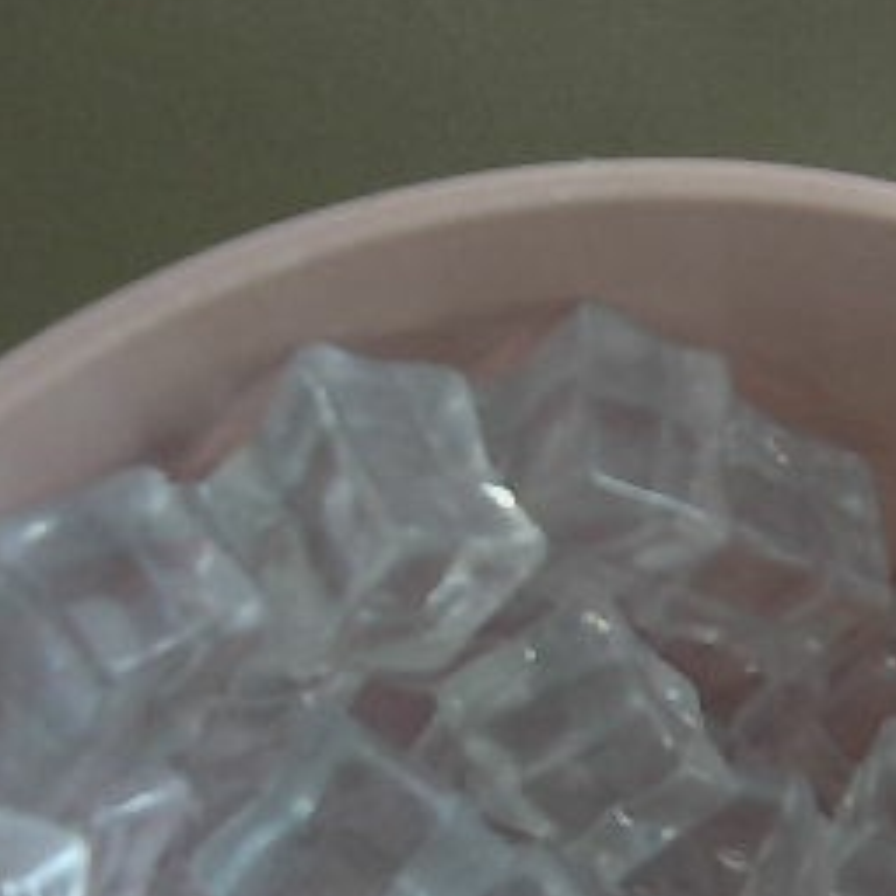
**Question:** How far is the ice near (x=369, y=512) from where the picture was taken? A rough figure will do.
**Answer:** It's 15 centimeters away.

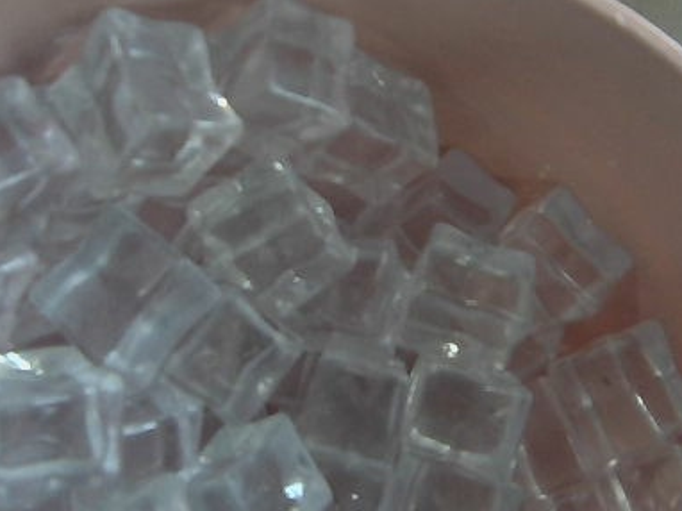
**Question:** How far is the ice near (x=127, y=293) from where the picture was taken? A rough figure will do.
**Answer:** It's 16 centimeters away.

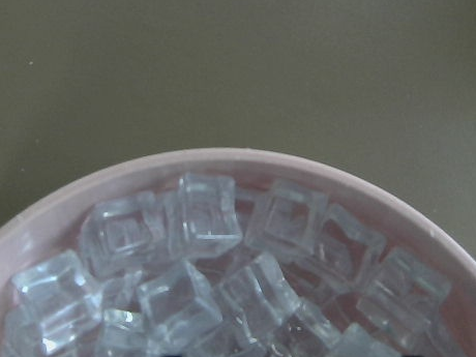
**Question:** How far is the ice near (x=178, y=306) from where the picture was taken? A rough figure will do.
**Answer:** It's 18 centimeters away.

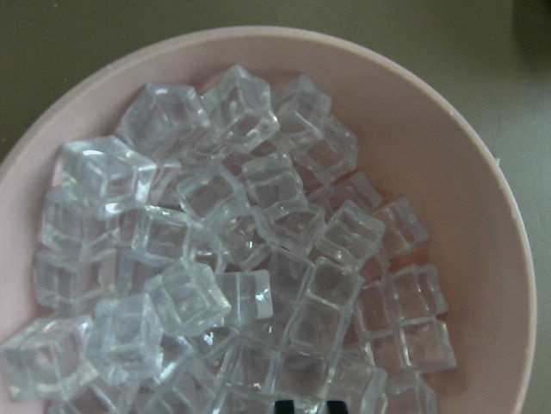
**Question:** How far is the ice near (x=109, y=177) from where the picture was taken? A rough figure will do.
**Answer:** It's 14 centimeters away.

